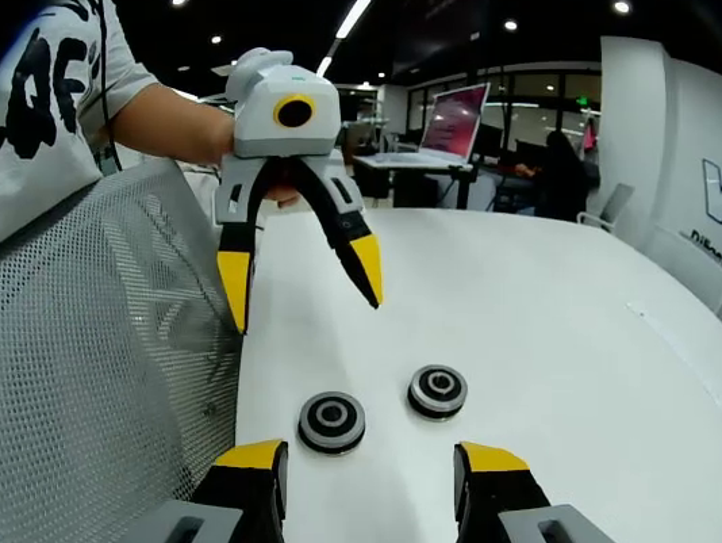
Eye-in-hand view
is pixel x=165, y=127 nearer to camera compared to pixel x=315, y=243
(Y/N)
Y.

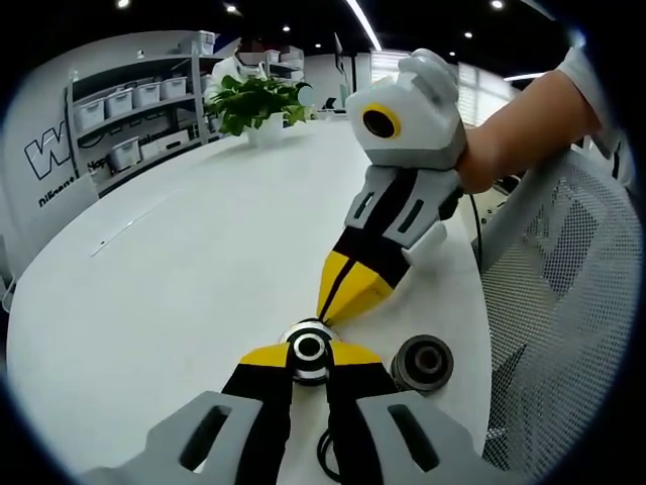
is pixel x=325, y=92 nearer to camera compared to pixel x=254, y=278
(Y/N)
N.

